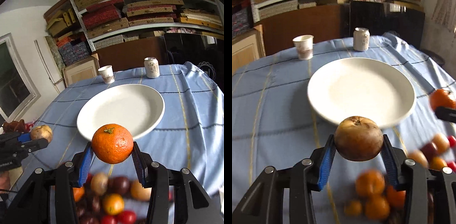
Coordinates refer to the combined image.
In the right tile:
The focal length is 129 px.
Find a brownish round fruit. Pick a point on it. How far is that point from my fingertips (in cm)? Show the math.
Where the fingertips would meet: pixel (357, 140), depth ~ 13.1 cm
Brownish round fruit: pixel (358, 138), depth ~ 9.7 cm
Forward = object depth - fingertip depth = 9.7 - 13.1 = -3.4 cm
Right of the fingertips ~ 0.1 cm
Down from the fingertips ~ -1.0 cm
Total distance = sqrt(forward**2 + right**2 + down**2) = sqrt((-3.4)**2 + 0.1**2 + (-1.0)**2) = 3.5 cm
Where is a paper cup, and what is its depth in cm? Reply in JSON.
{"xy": [303, 47], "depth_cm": 39.2}
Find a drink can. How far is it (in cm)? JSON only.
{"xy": [361, 38], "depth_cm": 45.4}
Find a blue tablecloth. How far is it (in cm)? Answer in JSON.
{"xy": [255, 115], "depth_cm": 25.2}
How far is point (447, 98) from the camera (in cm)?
15.1
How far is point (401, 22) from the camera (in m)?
1.172
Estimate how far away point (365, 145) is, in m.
0.096
